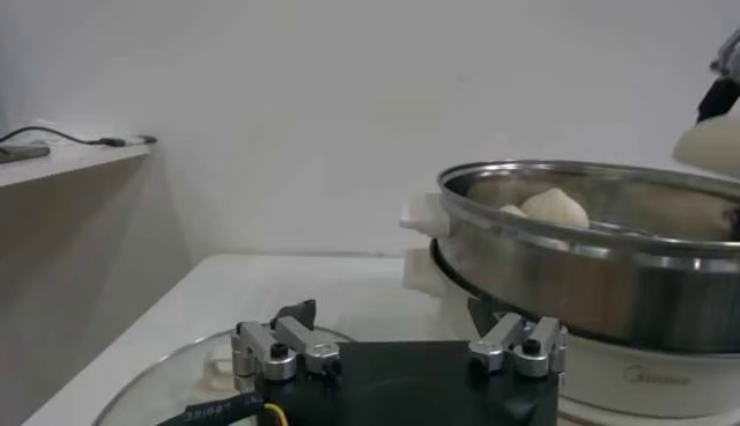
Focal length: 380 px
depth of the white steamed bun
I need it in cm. Roughly 41.5 cm.
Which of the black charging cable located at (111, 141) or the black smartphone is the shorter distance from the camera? Looks like the black smartphone.
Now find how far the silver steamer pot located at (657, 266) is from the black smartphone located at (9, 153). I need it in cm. approx 71.6 cm
